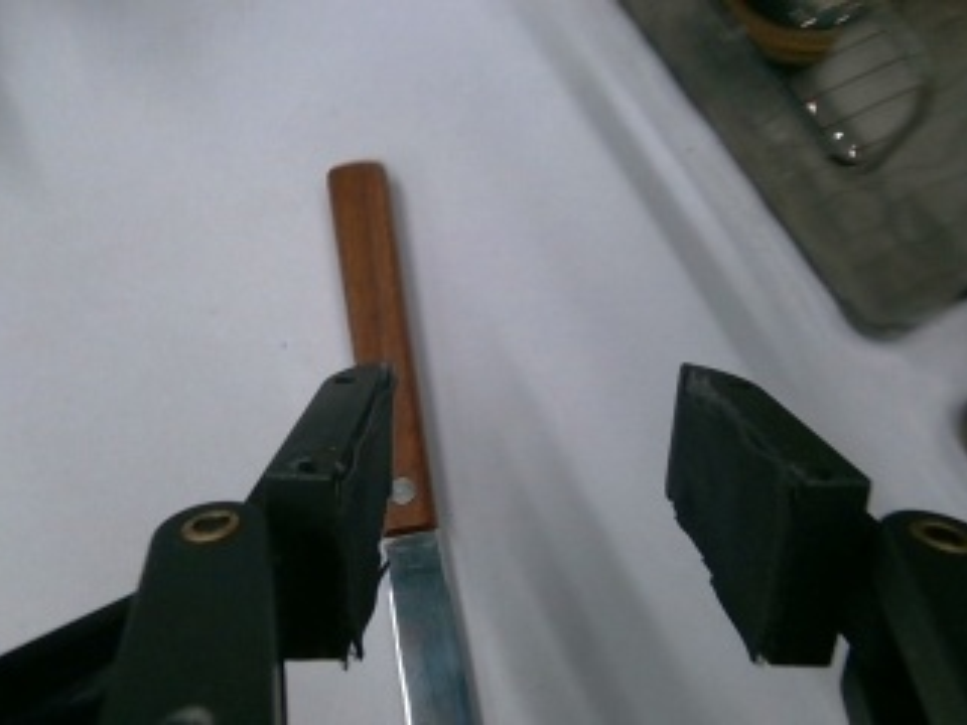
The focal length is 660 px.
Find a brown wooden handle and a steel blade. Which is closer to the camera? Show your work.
Brown wooden handle: pixel (376, 303), depth: about 16.5 cm
Steel blade: pixel (427, 647), depth: about 14.5 cm
Compare the depths: 14.5 < 16.5
Answer: steel blade
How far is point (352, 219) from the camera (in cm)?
17.4
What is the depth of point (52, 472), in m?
0.164
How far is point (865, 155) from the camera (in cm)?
14.0
